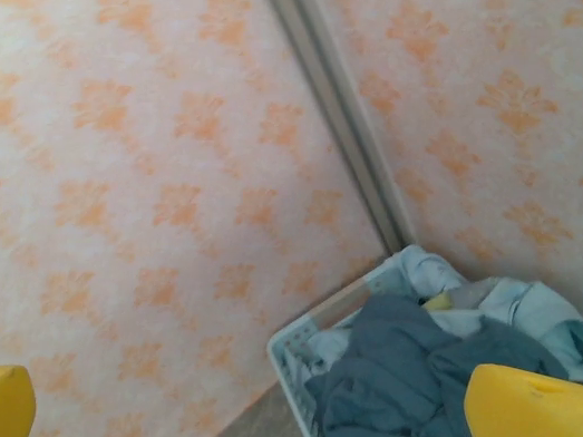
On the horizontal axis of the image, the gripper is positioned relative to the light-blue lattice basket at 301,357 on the left.
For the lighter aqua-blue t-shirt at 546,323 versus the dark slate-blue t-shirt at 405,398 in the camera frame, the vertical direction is up.
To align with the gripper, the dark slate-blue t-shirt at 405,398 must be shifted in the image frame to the left.
